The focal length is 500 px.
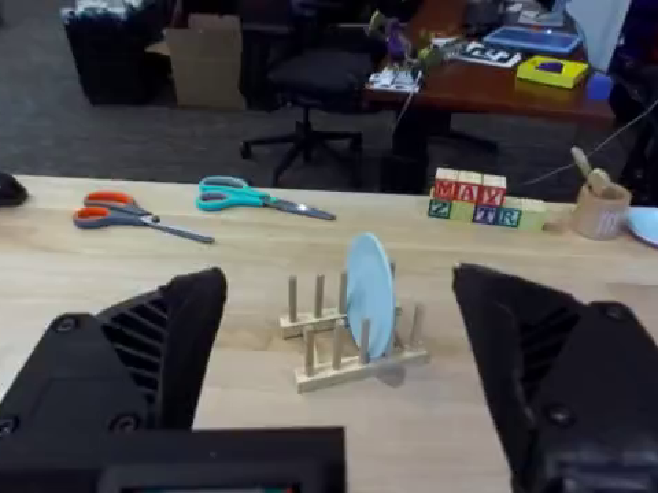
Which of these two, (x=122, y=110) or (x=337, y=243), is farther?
(x=122, y=110)

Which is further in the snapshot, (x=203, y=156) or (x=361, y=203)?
(x=203, y=156)

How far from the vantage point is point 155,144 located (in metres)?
2.927

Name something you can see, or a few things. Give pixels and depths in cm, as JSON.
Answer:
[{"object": "rack", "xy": [340, 337], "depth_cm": 44.3}]

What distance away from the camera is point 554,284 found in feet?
1.894

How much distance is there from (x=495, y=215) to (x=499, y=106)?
800 mm

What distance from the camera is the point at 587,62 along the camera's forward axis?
1598mm

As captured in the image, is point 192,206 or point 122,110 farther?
point 122,110

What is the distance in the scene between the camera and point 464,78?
149.7cm

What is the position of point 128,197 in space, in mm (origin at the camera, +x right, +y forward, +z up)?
(-274, 687, 67)

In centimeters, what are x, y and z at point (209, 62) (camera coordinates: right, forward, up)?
(-75.5, 315.3, 116.3)

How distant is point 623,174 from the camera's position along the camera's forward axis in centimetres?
253.7

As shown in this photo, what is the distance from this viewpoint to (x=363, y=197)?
0.724 meters

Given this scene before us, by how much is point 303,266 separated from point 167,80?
3558mm

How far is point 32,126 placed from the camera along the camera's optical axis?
312.2 centimetres

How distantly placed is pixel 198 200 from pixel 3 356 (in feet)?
0.992

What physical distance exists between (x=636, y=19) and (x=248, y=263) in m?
3.354

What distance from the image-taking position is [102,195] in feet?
2.257
